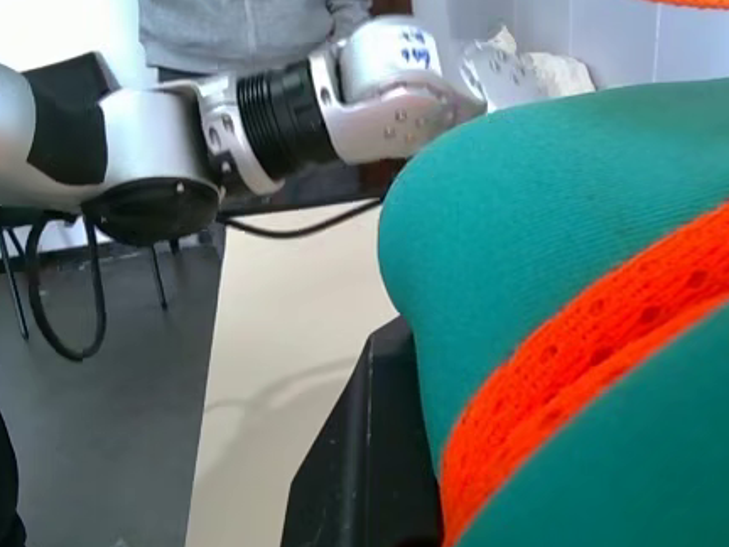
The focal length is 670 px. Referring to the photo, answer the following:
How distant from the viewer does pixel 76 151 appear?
314 millimetres

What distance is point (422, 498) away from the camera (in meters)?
0.060

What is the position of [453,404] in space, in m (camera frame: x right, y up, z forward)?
(0.008, -0.012, 0.062)

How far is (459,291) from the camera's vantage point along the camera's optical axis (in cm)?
6.4

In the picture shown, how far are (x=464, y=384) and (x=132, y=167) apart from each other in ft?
0.973

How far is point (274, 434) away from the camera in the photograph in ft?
1.236

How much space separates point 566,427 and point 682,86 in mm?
45

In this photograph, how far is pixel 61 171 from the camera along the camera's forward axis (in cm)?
31.1

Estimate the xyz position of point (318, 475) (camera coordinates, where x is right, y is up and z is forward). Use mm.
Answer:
(-5, -20, 67)

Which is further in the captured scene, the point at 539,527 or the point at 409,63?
the point at 409,63

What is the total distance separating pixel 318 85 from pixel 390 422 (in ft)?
0.944

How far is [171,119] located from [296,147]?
63mm

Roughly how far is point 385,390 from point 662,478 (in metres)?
0.031

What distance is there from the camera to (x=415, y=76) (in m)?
0.321

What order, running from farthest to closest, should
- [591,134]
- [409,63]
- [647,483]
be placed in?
[409,63] > [591,134] > [647,483]

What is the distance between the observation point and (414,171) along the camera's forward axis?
0.080 m

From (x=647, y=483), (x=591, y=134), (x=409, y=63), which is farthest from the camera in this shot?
(x=409, y=63)

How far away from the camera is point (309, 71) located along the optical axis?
0.334m

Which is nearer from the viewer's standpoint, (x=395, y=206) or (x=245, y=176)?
(x=395, y=206)

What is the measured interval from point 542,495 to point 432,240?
0.098ft

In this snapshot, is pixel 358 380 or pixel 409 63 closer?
pixel 358 380

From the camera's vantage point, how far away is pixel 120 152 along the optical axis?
1.068 feet

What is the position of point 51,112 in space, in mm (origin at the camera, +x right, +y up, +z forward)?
(-141, 73, 307)
